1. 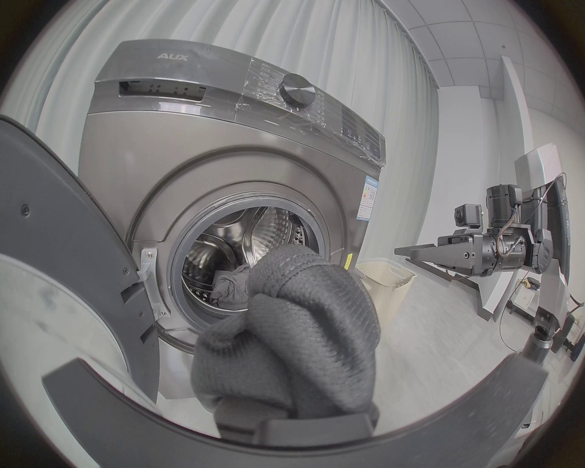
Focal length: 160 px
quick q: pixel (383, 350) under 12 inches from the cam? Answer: nope
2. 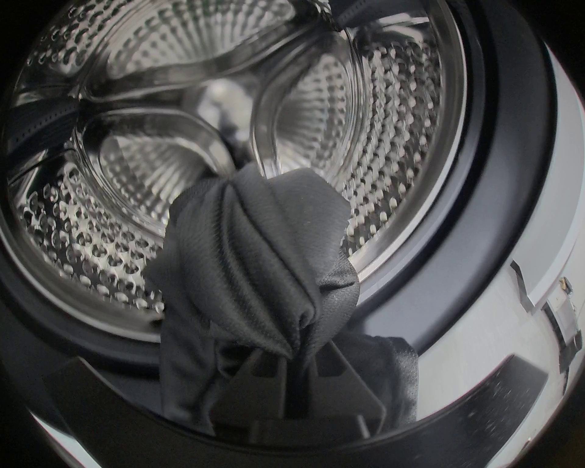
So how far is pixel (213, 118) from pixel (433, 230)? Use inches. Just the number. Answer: 10.5
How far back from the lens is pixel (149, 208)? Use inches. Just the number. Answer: 8.2
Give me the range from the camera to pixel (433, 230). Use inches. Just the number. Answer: 3.9
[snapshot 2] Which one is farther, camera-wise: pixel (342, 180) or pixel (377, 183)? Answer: pixel (342, 180)
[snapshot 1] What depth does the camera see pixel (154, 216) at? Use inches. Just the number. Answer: 6.7
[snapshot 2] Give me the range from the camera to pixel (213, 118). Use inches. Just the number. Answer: 6.5
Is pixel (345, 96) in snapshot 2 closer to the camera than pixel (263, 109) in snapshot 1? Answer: nope
